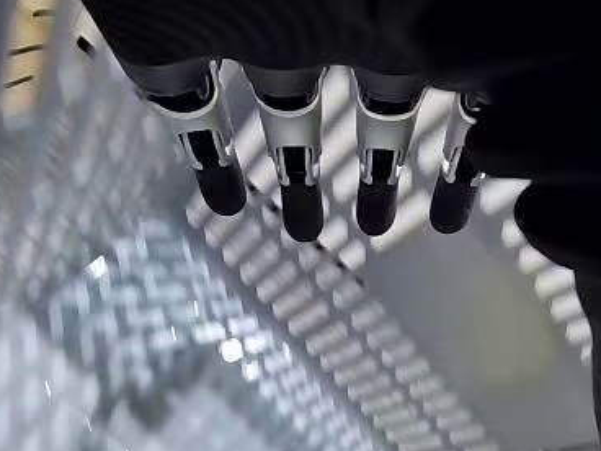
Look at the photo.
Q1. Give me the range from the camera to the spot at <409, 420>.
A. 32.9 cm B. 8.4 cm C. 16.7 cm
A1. A.

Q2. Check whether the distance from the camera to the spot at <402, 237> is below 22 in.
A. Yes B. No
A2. A.

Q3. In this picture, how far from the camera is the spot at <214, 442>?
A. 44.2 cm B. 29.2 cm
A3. B.

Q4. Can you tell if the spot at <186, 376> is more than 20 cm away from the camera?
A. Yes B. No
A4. A.

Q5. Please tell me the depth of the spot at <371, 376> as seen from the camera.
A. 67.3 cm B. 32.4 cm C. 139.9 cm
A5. B.

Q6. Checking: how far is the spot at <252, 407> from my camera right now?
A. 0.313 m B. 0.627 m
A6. A.

